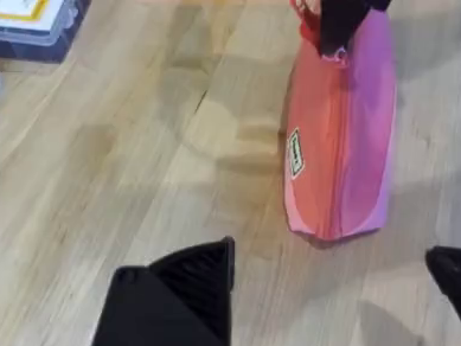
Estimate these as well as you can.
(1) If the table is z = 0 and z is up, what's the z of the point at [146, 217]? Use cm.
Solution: It's 0.0cm up.
